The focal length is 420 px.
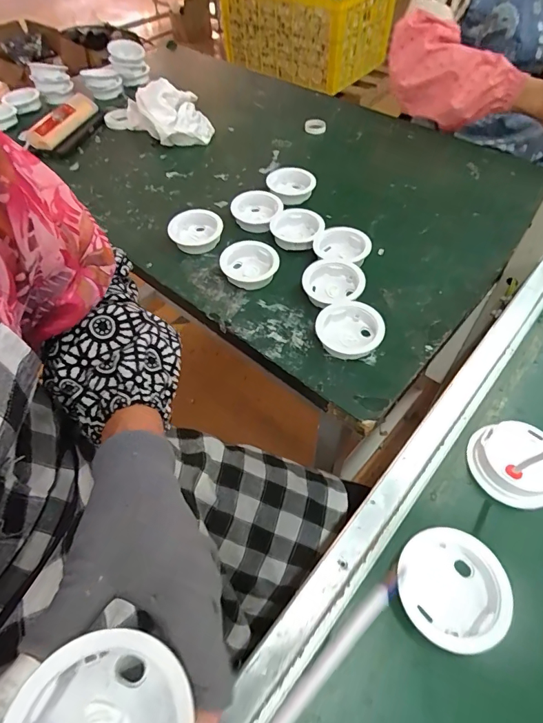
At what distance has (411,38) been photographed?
805mm

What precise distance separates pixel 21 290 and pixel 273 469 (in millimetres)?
356

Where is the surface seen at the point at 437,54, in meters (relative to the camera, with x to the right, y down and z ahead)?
(0.308, -0.569, 0.774)

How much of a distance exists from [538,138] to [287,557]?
1.071 meters

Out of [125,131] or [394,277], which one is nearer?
[394,277]

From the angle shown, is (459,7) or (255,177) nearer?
(255,177)

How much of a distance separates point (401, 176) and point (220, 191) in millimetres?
310

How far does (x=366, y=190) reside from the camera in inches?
27.07

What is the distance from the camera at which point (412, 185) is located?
68.4 cm

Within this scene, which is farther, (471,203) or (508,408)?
(471,203)

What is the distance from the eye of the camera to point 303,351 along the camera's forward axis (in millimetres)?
473

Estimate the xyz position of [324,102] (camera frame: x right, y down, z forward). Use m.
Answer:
(0.112, -0.543, 0.879)

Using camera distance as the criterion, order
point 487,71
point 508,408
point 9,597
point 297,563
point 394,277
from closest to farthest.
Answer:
1. point 9,597
2. point 508,408
3. point 297,563
4. point 394,277
5. point 487,71

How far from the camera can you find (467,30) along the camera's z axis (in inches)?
35.18

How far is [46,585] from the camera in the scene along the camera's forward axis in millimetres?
308

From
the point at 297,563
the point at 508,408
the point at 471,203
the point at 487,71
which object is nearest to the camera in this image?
the point at 508,408

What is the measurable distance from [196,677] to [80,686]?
5.4 centimetres

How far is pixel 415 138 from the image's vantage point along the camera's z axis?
0.809m

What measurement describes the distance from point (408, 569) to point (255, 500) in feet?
0.745

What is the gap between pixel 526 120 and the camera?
93.0 centimetres

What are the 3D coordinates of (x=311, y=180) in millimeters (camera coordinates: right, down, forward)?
(63, -283, 656)

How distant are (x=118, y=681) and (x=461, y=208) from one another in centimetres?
69.7

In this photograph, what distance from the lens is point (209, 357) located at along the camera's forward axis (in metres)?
1.376
